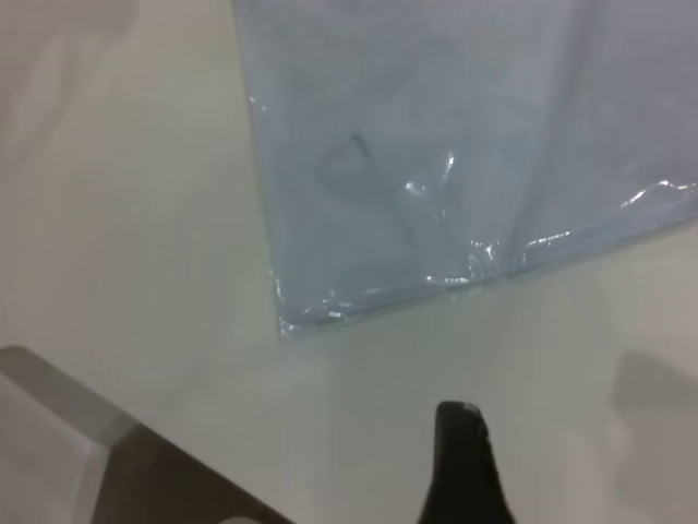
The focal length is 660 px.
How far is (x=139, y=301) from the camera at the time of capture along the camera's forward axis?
37.7 cm

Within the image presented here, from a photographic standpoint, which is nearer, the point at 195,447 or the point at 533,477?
the point at 533,477

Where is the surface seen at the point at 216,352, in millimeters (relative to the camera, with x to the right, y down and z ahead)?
(-65, 44, 342)

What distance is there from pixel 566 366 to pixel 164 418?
8.50 inches

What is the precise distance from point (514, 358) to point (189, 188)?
0.20 metres

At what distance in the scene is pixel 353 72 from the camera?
12.04 inches

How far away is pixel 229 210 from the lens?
13.51 inches

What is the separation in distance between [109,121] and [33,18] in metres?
0.11

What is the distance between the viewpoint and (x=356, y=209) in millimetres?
301

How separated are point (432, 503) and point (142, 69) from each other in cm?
35.1

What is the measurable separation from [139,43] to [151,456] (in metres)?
0.23

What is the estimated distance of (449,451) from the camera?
0.10 meters

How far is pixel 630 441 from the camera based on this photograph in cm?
23.5

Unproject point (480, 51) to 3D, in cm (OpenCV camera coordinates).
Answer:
(5.6, -8.8, 27.3)

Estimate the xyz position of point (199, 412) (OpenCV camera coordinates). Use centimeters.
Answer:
(-7.5, 7.5, 34.7)

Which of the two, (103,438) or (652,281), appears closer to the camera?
(652,281)

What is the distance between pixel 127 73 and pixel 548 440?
0.999 feet

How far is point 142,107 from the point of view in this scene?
1.257 ft

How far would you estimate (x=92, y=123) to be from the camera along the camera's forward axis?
0.41m

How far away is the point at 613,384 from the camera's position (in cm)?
23.9
